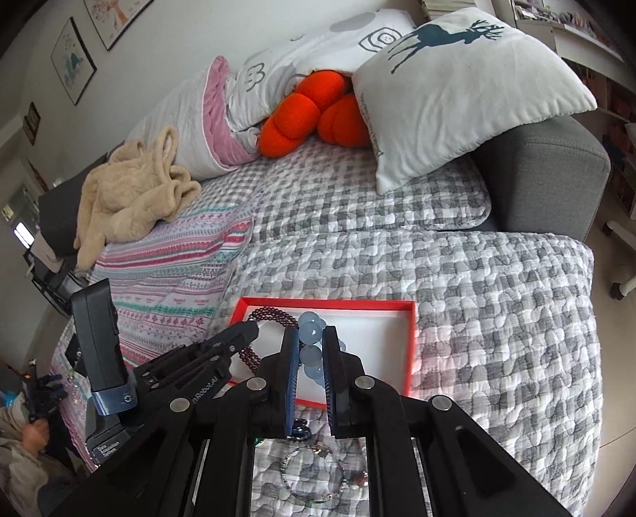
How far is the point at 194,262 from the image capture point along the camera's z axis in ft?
1.778

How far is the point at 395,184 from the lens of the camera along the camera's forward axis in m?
0.397

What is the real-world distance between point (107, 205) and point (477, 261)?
1368 millimetres

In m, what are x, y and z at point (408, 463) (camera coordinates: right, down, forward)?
(0.022, 0.047, 0.041)

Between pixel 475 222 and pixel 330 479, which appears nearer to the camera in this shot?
pixel 330 479

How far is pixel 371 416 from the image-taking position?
0.202 feet

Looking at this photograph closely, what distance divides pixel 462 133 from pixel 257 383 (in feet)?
1.162

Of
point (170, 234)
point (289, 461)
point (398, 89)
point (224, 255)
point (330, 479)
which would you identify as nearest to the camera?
point (330, 479)

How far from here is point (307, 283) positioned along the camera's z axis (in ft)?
1.054

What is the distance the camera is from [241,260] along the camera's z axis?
16.36 inches

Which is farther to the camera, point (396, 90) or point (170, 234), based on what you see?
point (170, 234)

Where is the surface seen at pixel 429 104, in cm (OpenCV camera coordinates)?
(15.4, -21.3, 27.4)

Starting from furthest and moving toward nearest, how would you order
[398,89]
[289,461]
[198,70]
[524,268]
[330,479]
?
[198,70]
[398,89]
[524,268]
[289,461]
[330,479]

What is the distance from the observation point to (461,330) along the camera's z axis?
214 millimetres

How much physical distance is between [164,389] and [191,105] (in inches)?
37.23

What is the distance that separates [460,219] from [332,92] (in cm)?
47.1

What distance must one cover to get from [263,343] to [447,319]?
0.626 feet

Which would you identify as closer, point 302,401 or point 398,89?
point 302,401

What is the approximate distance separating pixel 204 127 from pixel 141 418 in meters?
0.842

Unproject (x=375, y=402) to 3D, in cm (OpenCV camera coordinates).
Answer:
(1.8, 4.3, 6.5)

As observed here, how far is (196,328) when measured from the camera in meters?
0.379

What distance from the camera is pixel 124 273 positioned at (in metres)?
0.705

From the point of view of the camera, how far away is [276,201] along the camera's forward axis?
512 mm
